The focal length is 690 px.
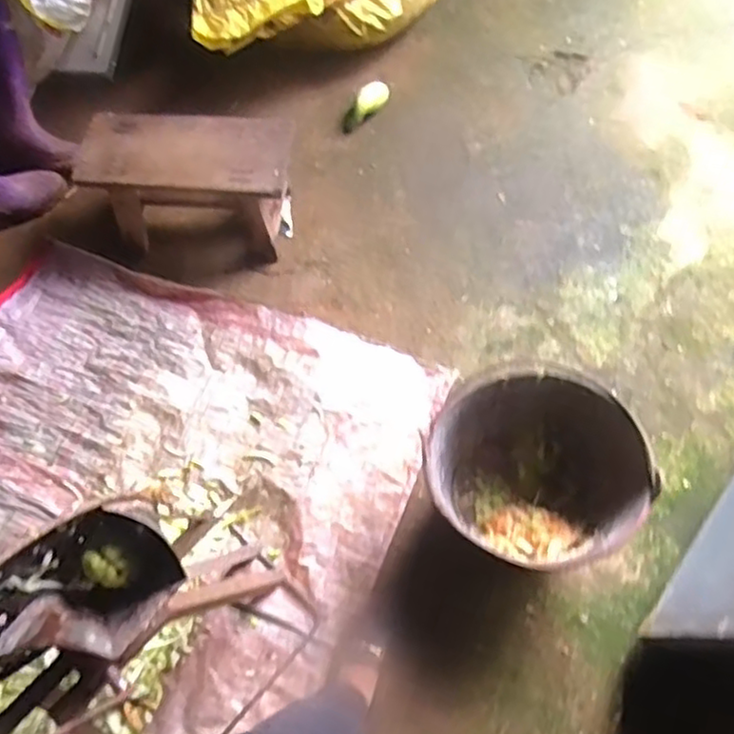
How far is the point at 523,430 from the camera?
1.25 metres

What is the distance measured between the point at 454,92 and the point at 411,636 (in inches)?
46.90

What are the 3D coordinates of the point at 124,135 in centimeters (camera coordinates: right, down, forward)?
(-46.7, -44.5, 132.8)

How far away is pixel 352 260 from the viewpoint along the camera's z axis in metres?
1.50

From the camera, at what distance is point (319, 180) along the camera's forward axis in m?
1.55

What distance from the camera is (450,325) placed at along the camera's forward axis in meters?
1.42

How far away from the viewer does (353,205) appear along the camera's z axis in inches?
60.60

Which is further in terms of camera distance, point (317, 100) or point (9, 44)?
point (317, 100)

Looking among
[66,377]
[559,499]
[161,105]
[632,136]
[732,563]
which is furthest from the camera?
[161,105]

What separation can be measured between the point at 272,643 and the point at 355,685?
17.2 cm

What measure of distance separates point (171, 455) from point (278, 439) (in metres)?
0.21

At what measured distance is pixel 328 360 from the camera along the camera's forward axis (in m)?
1.35

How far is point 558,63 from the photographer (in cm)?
165.4

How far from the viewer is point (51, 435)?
1.35 meters

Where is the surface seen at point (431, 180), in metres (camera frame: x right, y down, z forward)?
(0.143, -0.417, 1.540)

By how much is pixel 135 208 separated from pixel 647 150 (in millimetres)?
1131

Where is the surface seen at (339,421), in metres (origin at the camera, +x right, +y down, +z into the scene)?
(-0.052, 0.104, 1.316)

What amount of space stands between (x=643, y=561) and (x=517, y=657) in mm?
278

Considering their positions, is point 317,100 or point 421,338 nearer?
point 421,338

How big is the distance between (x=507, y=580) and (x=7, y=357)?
106.8cm

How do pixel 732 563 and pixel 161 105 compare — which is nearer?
pixel 732 563

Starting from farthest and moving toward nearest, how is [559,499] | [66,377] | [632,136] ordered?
[632,136], [66,377], [559,499]

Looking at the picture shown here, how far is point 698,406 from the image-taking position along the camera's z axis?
132.1 centimetres
